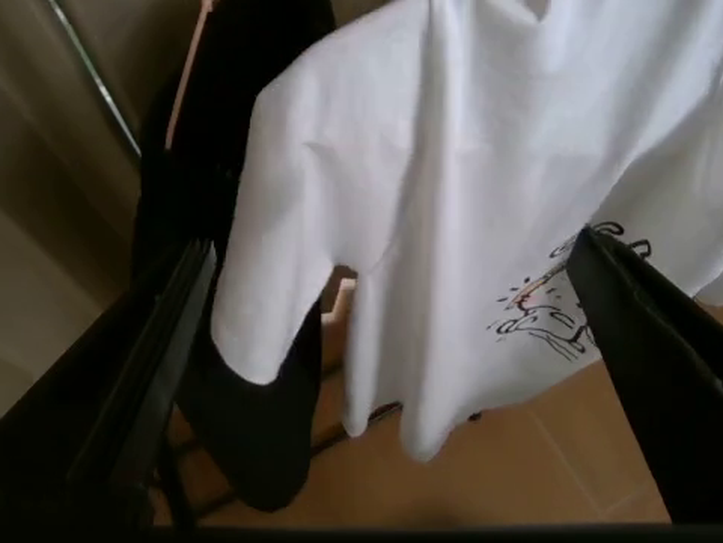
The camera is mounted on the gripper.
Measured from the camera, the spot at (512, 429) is 1.26 meters away.
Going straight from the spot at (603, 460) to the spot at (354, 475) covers 0.62 meters.
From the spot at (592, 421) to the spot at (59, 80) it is 1.32 meters.
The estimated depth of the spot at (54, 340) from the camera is 0.93 meters.
